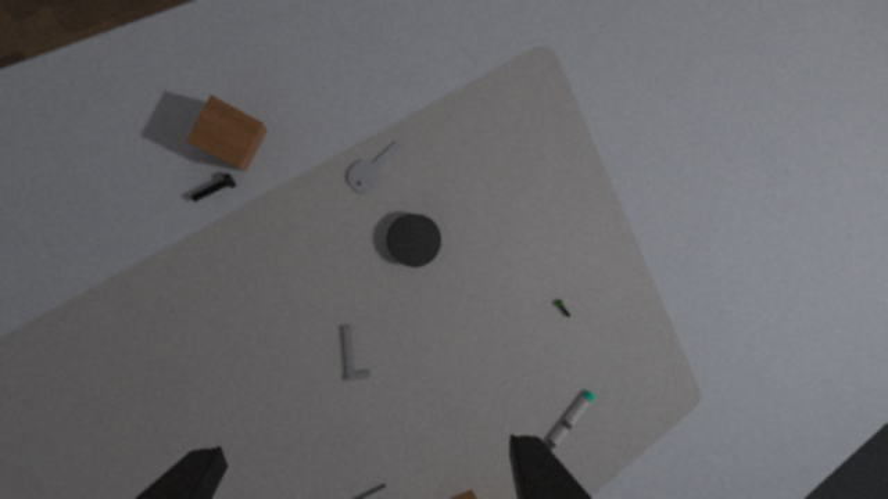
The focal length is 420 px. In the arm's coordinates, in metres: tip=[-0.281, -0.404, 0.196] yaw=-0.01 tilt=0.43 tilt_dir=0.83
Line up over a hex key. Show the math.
Hex key: at (350, 358)
Where the gripper would land: (325, 273)
Offset right in the picture ≈ 0.016 m
Offset up in the picture ≈ -0.073 m
Picture right, in the arm's axes = (cos(yaw), sin(yaw)) = (cos(-0.01), sin(-0.01)) = (1.000, -0.010)
Picture up, in the arm's axes = (-sin(yaw), cos(yaw)) = (0.010, 1.000)
Move = offset right × picture right + offset up × picture up = 0.016 × (1.000, -0.010) + (-0.073) × (0.010, 1.000) = (0.015, -0.073) m
Goal = tip + move = (-0.281, -0.404) + (0.015, -0.073) = (-0.266, -0.477) m
Length of the move = √(0.015² + (-0.073)²) = 0.075 m
Lined up before the move (within 0.02 m)? 0.075 ≥ 0.02, so no
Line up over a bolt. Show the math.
Bolt: at (215, 187)
Where the gripper would land: (325, 273)
Offset right in the picture ≈ -0.074 m
Offset up in the picture ≈ 0.072 m
Picture right, in the arm's axes = (cos(yaw), sin(yaw)) = (cos(-0.01), sin(-0.01)) = (1.000, -0.010)
Picture up, in the arm's axes = (-sin(yaw), cos(yaw)) = (0.010, 1.000)
Move = offset right × picture right + offset up × picture up = -0.074 × (1.000, -0.010) + 0.072 × (0.010, 1.000) = (-0.073, 0.073) m
Goal = tip + move = (-0.281, -0.404) + (-0.073, 0.073) = (-0.354, -0.331) m
Length of the move = √((-0.073)² + 0.073²) = 0.103 m
Lined up before the move (within 0.02 m)? 0.103 ≥ 0.02, so no
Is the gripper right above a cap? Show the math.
Cap: at (414, 240)
Where the gripper would land: (325, 273)
Offset right in the picture ≈ 0.074 m
Offset up in the picture ≈ 0.025 m
Picture right, in the arm's axes = (cos(yaw), sin(yaw)) = (cos(-0.01), sin(-0.01)) = (1.000, -0.010)
Picture up, in the arm's axes = (-sin(yaw), cos(yaw)) = (0.010, 1.000)
Move = offset right × picture right + offset up × picture up = 0.074 × (1.000, -0.010) + 0.025 × (0.010, 1.000) = (0.074, 0.024) m
Goal = tip + move = (-0.281, -0.404) + (0.074, 0.024) = (-0.207, -0.380) m
Length of the move = √(0.074² + 0.024²) = 0.078 m
Lined up (within 0.02 m)? 0.078 ≥ 0.02, so no
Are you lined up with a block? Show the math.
Block: at (228, 133)
Where the gripper would land: (325, 273)
Offset right in the picture ≈ -0.058 m
Offset up in the picture ≈ 0.107 m
Picture right, in the arm's axes = (cos(yaw), sin(yaw)) = (cos(-0.01), sin(-0.01)) = (1.000, -0.010)
Picture up, in the arm's axes = (-sin(yaw), cos(yaw)) = (0.010, 1.000)
Move = offset right × picture right + offset up × picture up = -0.058 × (1.000, -0.010) + 0.107 × (0.010, 1.000) = (-0.057, 0.108) m
Goal = tip + move = (-0.281, -0.404) + (-0.057, 0.108) = (-0.338, -0.296) m
Length of the move = √((-0.057)² + 0.108²) = 0.122 m
Lined up (within 0.02 m)? 0.122 ≥ 0.02, so no
